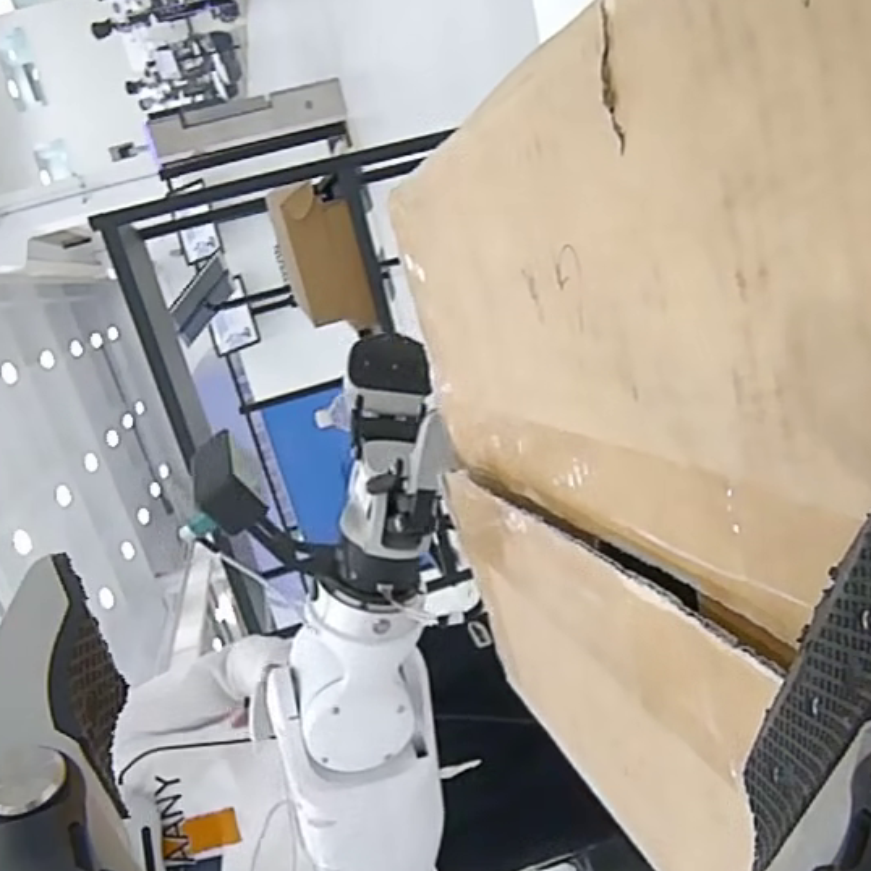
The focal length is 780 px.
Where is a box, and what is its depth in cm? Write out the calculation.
Pixel: (314, 233)
Endpoints: (300, 183), (338, 319)
Apparent size = √((338 - 300)² + (319 - 183)²) = 141 px
Physical size ≈ 22.1 cm
Distance = focal length · physical size / apparent size = 780 · 22.1 / 141 = 122.3 cm
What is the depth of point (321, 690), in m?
0.515
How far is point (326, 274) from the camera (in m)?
1.276
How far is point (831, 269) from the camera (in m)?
0.100
